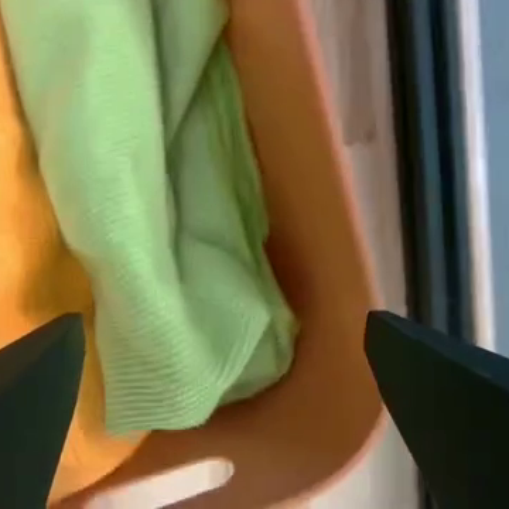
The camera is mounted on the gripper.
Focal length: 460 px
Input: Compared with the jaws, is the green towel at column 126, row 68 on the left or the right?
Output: Left.
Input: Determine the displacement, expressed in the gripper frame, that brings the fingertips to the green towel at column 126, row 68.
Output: 1.1 inches to the left / 2.3 inches up / 1.5 inches forward.
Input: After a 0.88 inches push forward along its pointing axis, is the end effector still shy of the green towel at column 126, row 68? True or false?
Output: true
